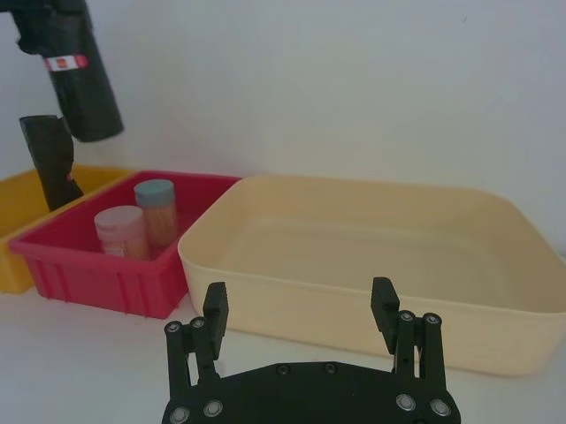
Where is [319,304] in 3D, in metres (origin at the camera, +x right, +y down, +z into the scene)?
(0.029, 0.068, 0.256)

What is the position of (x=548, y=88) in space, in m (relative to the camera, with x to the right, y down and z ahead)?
(0.273, -0.126, 0.351)

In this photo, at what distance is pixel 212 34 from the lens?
0.439 meters

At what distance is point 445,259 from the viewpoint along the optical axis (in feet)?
1.288

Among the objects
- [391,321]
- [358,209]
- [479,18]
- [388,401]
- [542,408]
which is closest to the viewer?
[388,401]

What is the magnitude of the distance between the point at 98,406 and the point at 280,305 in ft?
0.492

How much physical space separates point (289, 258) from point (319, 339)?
5.61 inches

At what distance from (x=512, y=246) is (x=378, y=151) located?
18.0 cm

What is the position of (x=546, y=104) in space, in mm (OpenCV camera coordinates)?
(276, -112, 358)

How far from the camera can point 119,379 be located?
0.879 ft

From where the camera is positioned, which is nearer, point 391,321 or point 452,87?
point 391,321

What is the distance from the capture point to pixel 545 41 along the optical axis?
0.336 meters

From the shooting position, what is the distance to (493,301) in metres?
0.335

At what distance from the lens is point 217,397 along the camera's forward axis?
10.3 cm

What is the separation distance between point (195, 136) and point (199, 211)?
0.113 meters

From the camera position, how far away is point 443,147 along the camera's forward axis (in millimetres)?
408

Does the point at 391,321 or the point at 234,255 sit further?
the point at 234,255

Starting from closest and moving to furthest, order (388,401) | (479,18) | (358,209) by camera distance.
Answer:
(388,401)
(479,18)
(358,209)

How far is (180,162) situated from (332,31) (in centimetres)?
29.5

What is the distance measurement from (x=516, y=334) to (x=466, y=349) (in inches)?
1.41

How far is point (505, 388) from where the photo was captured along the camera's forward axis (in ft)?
0.840

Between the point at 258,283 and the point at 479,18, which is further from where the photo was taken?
the point at 479,18

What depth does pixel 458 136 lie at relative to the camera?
1.304 feet
